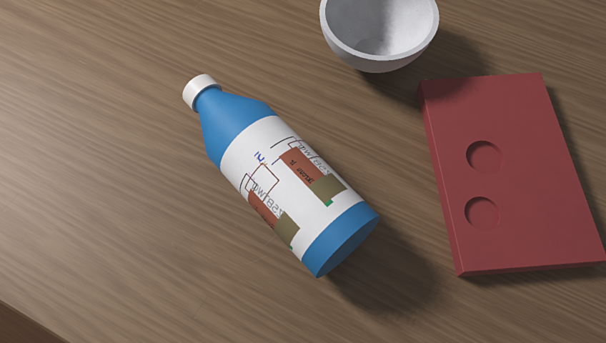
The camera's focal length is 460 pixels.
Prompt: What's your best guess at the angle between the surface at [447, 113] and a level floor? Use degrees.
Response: 0°.

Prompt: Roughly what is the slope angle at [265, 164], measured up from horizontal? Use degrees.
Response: 18°.

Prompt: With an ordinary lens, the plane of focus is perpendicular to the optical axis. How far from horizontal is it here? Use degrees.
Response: 25°.

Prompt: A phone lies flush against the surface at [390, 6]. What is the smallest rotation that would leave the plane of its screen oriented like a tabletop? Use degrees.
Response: 59°.

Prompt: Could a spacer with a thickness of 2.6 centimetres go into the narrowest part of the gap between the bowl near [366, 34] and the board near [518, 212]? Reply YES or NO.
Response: NO.

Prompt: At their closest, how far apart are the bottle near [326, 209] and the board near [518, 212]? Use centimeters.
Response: 5.9 centimetres.

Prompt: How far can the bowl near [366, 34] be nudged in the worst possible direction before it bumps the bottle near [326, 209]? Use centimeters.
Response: 7.4 centimetres.

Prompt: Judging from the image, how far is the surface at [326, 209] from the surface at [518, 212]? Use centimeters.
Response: 15.6 centimetres.

